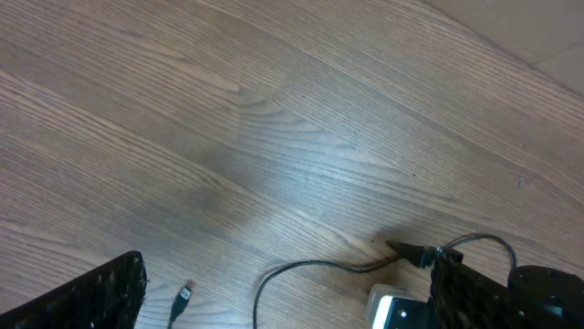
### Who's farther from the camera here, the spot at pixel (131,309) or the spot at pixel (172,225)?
That would be the spot at pixel (172,225).

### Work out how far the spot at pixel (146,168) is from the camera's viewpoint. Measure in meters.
0.395 m from the camera.

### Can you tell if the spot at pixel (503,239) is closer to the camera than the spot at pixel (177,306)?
no

